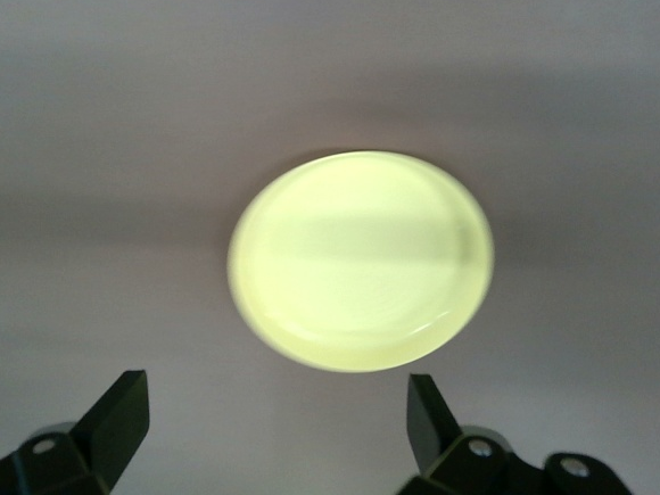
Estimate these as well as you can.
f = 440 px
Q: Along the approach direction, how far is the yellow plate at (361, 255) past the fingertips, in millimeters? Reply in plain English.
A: The yellow plate lies ahead of the gripper tips, along the gripper axis, by 161 mm.
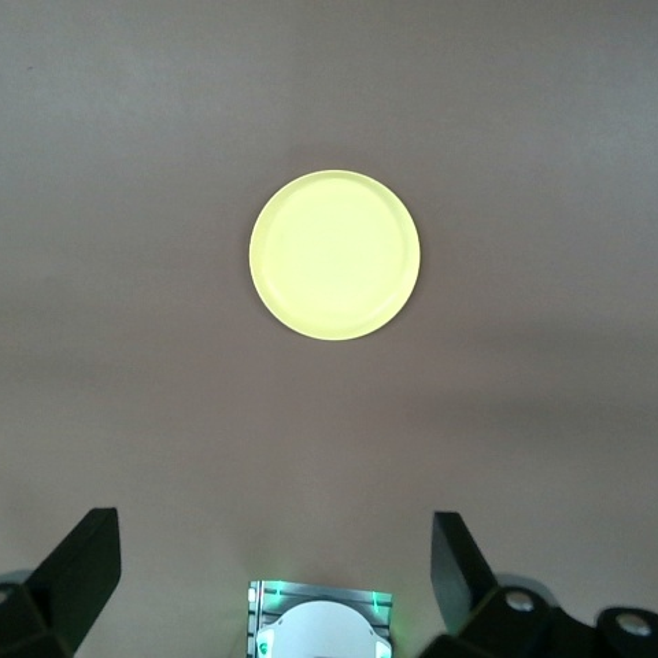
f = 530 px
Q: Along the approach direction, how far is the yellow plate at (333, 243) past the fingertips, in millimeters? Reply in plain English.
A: The yellow plate lies ahead of the gripper tips, along the gripper axis, by 434 mm.
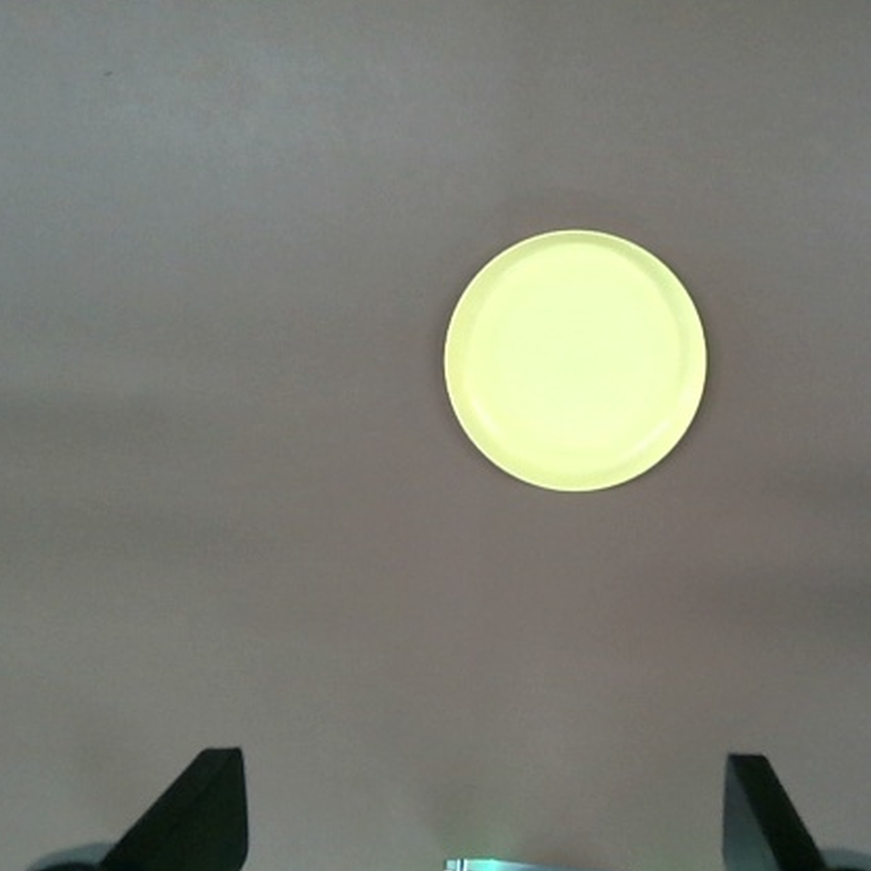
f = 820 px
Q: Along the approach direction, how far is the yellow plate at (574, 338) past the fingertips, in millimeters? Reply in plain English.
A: The yellow plate lies ahead of the gripper tips, along the gripper axis, by 434 mm.
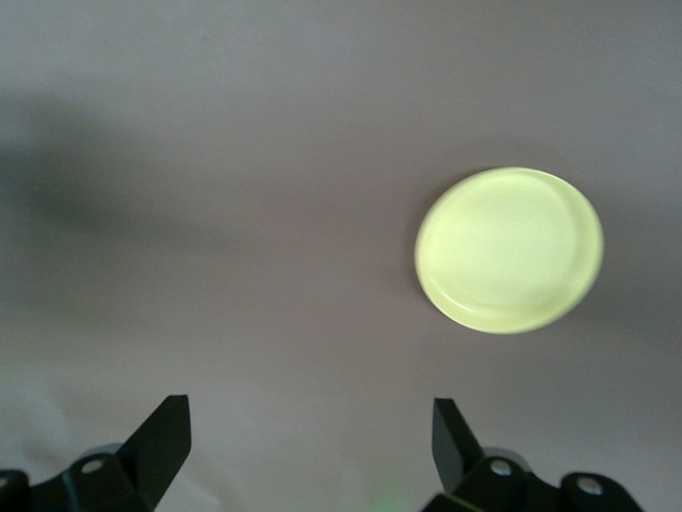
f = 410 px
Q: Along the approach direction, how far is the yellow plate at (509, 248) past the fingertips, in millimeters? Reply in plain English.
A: The yellow plate lies ahead of the gripper tips, along the gripper axis, by 283 mm.
